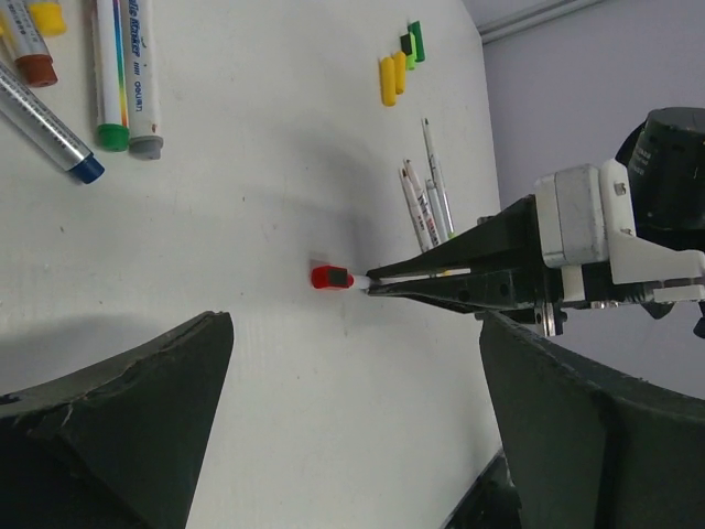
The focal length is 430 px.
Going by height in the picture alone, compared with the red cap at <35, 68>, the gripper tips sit lower.
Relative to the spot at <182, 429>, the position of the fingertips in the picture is higher.
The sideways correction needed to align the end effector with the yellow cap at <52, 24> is 104mm to the left.
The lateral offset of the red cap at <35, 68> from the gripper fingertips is 105mm to the left.
